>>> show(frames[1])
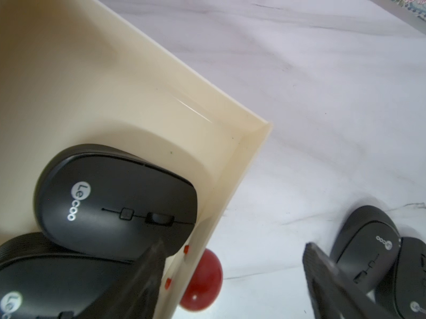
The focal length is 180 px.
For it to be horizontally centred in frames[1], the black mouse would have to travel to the left.
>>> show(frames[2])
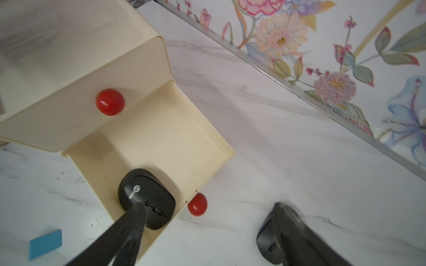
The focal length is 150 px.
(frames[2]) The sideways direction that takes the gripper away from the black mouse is right.
